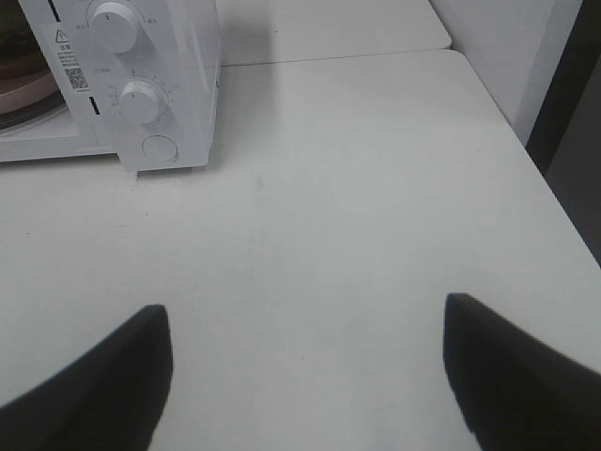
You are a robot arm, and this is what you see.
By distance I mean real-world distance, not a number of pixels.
[INFO] measured distance the point at (426, 111) to the point at (370, 381): 360 millimeters
[INFO] farther one between the point at (523, 132) and the point at (572, 411): The point at (523, 132)
[INFO] foreground pick, the point at (592, 64) vs the point at (426, 111): The point at (426, 111)
[INFO] nearer of the point at (370, 381) and the point at (297, 213): The point at (370, 381)
